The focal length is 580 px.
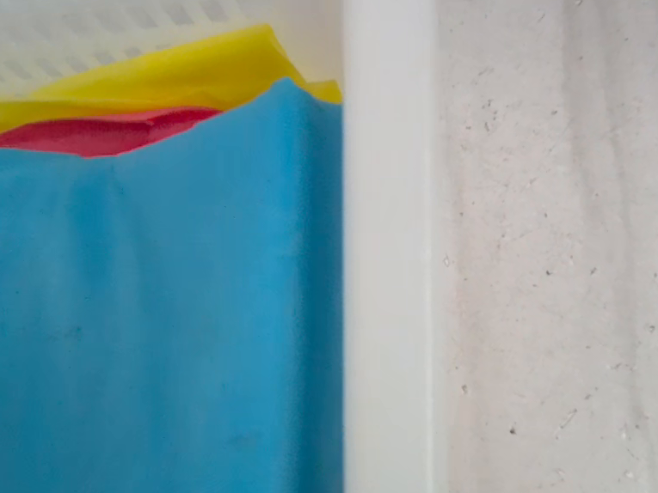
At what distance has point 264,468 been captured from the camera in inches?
4.23

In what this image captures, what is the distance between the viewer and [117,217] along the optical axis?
0.133 meters

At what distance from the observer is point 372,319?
79 millimetres

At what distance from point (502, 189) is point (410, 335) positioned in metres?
0.119

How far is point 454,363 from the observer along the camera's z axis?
18.0 centimetres

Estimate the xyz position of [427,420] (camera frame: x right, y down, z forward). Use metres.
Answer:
(0.013, 0.022, 0.076)

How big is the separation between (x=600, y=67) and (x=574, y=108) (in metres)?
0.015

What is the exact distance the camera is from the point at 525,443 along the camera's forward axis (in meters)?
0.173

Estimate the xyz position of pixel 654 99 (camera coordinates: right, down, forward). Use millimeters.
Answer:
(104, -44, 178)

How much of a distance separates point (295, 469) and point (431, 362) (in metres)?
0.043

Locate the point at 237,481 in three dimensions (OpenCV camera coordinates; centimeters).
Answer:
(-1.7, 4.1, 10.9)

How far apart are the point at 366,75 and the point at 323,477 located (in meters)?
0.067

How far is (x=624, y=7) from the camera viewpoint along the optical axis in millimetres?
183

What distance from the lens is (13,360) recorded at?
12.9 cm

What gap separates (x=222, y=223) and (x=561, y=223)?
114 millimetres

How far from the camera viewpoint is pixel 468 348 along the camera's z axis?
180 mm

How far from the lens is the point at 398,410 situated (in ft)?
0.251
